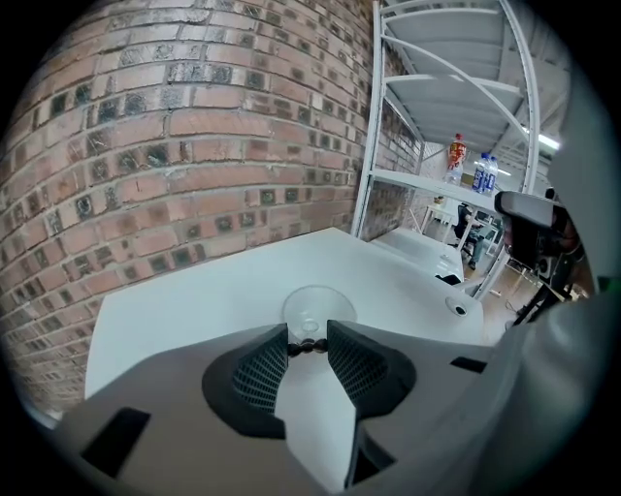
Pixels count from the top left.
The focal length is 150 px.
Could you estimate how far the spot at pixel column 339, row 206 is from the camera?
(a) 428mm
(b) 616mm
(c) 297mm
(b) 616mm
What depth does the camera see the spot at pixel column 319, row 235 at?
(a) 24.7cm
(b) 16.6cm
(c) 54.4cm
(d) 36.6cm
(c) 54.4cm
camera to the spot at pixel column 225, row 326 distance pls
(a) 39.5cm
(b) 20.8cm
(b) 20.8cm
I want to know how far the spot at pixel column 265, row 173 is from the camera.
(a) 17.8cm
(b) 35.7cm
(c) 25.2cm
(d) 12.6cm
(b) 35.7cm
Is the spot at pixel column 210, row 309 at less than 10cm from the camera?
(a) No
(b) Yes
(a) No
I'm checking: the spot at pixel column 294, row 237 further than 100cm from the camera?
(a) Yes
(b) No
(b) No
